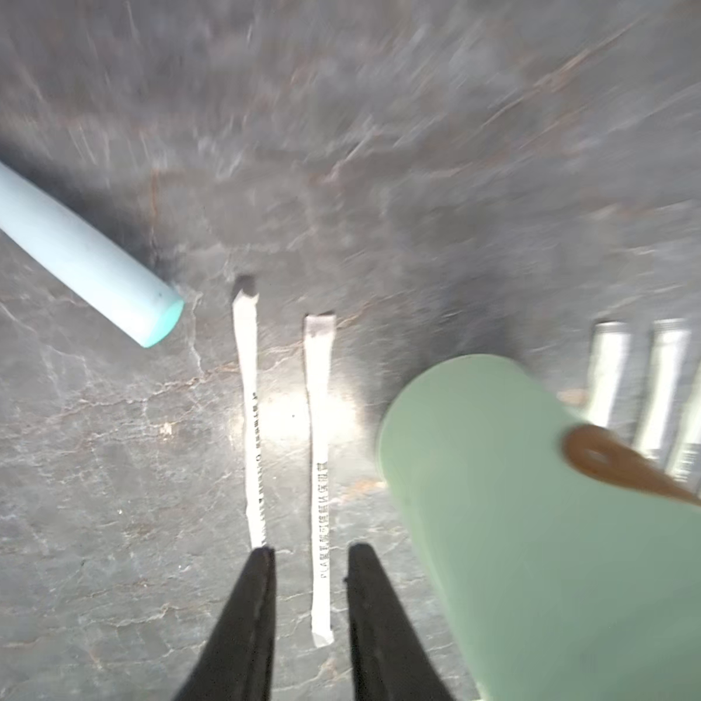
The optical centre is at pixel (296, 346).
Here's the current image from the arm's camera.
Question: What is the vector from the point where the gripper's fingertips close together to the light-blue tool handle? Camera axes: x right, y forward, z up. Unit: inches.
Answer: (-3.3, 2.2, 3.2)

